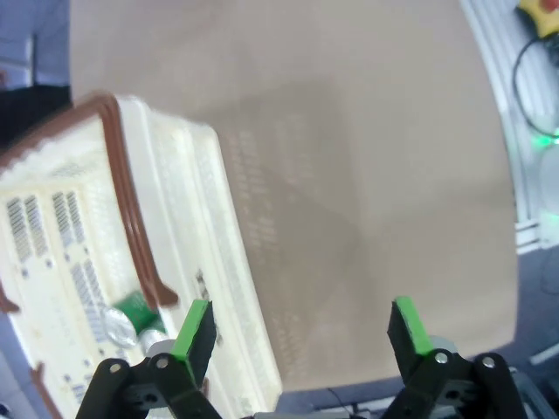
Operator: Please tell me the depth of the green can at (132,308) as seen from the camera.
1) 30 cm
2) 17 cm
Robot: 1
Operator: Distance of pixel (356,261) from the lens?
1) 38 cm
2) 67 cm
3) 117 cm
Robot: 1
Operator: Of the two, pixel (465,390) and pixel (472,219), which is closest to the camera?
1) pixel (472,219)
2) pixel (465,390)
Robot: 2
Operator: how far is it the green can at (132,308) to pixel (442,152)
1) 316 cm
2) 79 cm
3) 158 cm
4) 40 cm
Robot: 4
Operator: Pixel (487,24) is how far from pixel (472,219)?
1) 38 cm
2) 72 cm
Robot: 1
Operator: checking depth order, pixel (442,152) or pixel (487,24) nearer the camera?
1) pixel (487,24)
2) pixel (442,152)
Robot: 2
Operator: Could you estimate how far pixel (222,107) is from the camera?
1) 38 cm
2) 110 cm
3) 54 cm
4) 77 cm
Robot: 1
